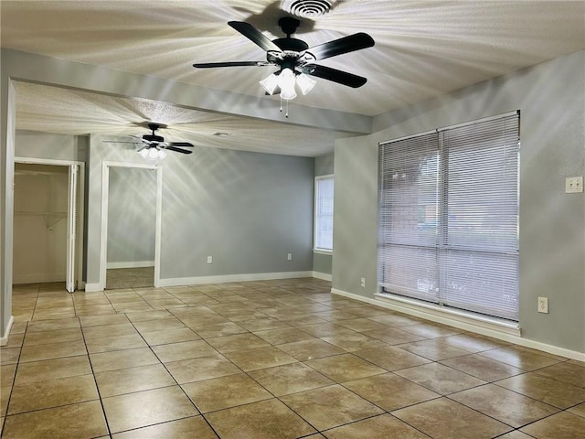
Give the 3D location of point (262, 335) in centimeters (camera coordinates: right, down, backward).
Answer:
(-29, 113, -400)

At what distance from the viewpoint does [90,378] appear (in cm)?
287

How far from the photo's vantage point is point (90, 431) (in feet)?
7.00

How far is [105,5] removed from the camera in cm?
264

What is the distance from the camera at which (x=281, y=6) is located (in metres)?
2.64

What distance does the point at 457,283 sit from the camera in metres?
4.34

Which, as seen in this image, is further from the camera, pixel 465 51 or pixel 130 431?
pixel 465 51

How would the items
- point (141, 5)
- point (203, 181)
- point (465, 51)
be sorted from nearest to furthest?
point (141, 5) → point (465, 51) → point (203, 181)

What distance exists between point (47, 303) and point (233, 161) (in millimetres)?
3776

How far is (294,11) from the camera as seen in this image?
8.82ft

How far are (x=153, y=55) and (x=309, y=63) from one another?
4.83 ft

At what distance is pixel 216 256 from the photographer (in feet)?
24.5

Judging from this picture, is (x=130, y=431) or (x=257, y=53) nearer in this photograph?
(x=130, y=431)

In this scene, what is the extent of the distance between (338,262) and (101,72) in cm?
399

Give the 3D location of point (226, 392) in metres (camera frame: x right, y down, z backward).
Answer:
(-0.43, 1.12, -2.63)

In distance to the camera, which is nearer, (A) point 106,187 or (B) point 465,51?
(B) point 465,51

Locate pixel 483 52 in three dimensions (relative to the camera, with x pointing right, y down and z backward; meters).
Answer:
(1.57, -1.37, -3.35)

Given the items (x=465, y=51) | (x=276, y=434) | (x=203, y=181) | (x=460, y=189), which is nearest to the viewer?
(x=276, y=434)

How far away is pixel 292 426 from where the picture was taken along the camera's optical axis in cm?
221

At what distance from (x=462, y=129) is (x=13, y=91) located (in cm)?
436

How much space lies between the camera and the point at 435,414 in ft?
7.79

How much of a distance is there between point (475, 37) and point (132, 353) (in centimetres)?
369

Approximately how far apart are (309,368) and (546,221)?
2.39 m
